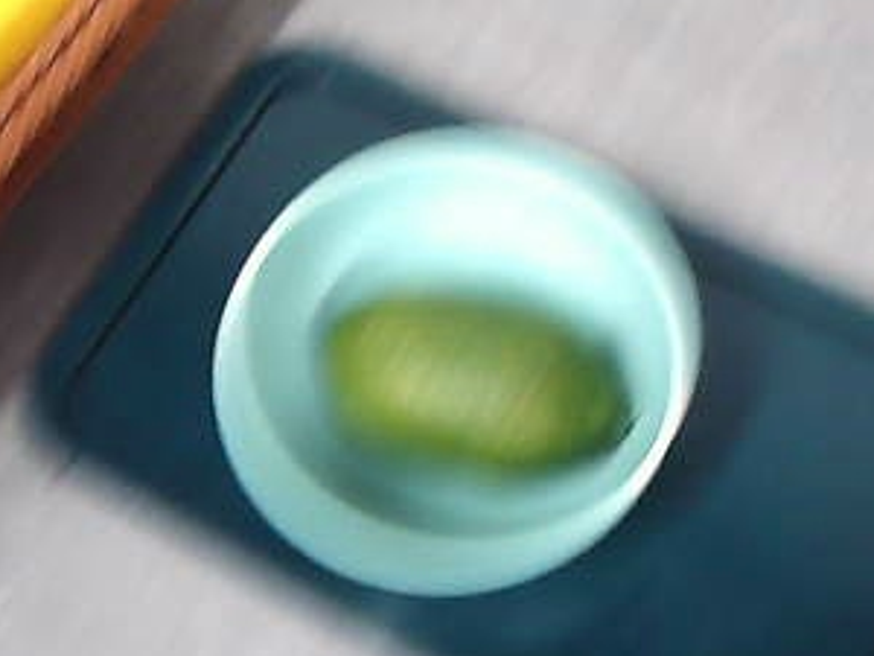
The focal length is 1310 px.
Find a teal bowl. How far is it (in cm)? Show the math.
Position in the image: (496, 214)
Endpoints: (249, 259), (656, 463)
Size in pixels = √((656 - 249)² + (463 - 259)²) = 455 px
Real size ≈ 11.9 cm
Distance = focal length × real size / size in pixels = 1310 × 11.9 / 455 = 34.3 cm
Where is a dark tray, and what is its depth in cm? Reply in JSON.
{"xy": [782, 584], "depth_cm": 36.6}
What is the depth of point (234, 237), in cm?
41.2
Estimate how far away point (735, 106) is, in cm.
41.5
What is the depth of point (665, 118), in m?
0.415
